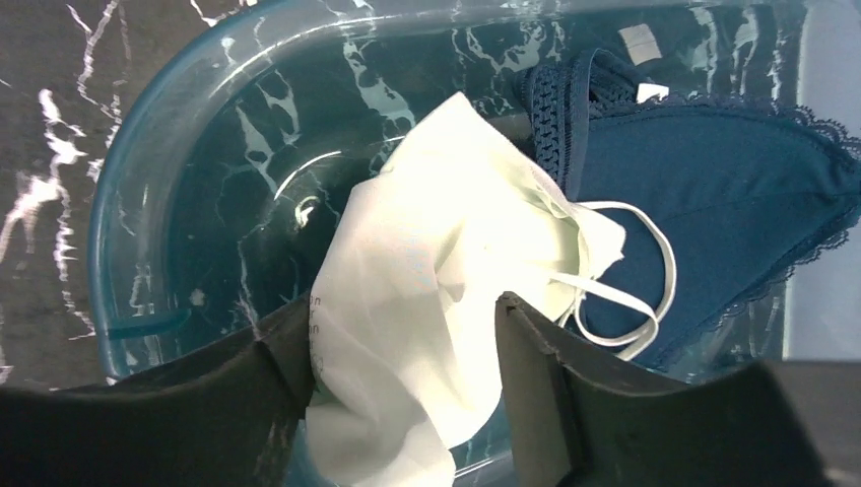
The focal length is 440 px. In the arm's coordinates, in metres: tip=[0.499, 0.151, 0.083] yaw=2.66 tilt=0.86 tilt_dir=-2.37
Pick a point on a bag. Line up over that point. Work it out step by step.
Bag: pixel (464, 230)
Spot straight below the gripper: (408, 300)
Error right in the picture ≈ 0.017 m
Error up in the picture ≈ 0.024 m
Picture right, in the arm's axes = (cos(yaw), sin(yaw)) = (cos(2.66), sin(2.66)) = (-0.886, 0.463)
Picture up, in the arm's axes = (-sin(yaw), cos(yaw)) = (-0.463, -0.886)
Move = error right * picture right + error up * picture up = 0.017 * (-0.886, 0.463) + 0.024 * (-0.463, -0.886) = (-0.026, -0.013) m
Goal = tip + move = (0.499, 0.151) + (-0.026, -0.013) = (0.473, 0.138) m
Length of the move = sqrt((-0.026)^2 + (-0.013)^2) = 0.029 m
Lined up before moving (within 0.02 m)? 0.029 >= 0.02, so no
